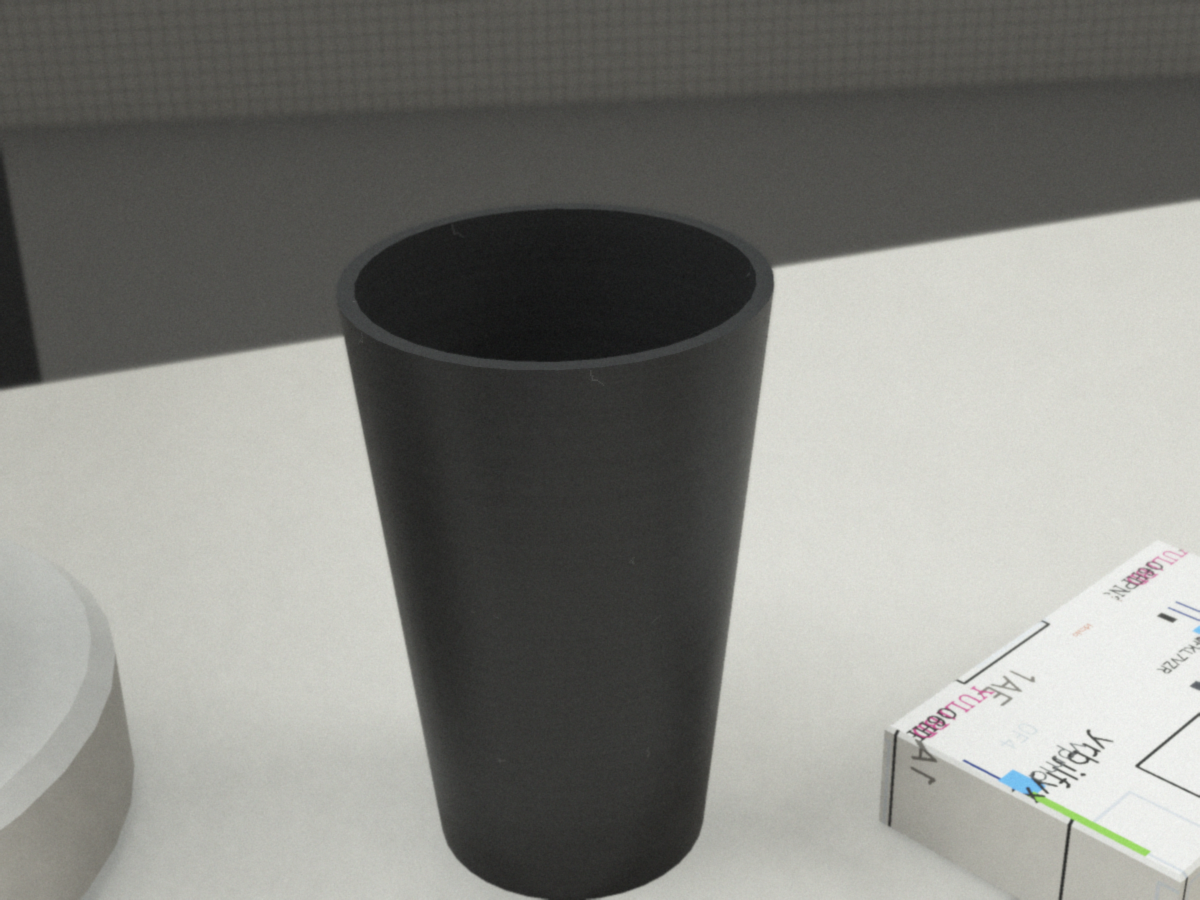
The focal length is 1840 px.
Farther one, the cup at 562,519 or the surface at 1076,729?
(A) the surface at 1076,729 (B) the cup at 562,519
A
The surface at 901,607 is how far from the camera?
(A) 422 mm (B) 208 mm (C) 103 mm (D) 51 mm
A
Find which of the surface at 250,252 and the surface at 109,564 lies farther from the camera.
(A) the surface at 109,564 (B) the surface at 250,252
B
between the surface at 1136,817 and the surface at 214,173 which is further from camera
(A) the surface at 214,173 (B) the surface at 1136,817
A
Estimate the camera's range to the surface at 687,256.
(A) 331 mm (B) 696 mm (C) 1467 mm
A
